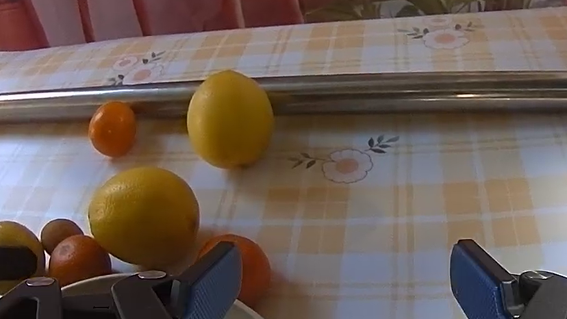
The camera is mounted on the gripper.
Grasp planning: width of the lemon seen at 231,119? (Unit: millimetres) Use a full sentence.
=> The width of the lemon seen at 231,119 is 53 millimeters.
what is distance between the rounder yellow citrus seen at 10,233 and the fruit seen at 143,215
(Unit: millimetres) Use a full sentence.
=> Going straight from the rounder yellow citrus seen at 10,233 to the fruit seen at 143,215 covers 91 millimeters.
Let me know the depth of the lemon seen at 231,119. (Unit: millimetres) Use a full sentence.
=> The lemon seen at 231,119 sits 295 millimeters from the camera.
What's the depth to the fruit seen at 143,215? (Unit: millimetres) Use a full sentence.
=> The depth of the fruit seen at 143,215 is 241 millimeters.
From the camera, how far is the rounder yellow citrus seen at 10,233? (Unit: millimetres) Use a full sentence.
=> Looking through the camera, the rounder yellow citrus seen at 10,233 is about 242 millimeters away.
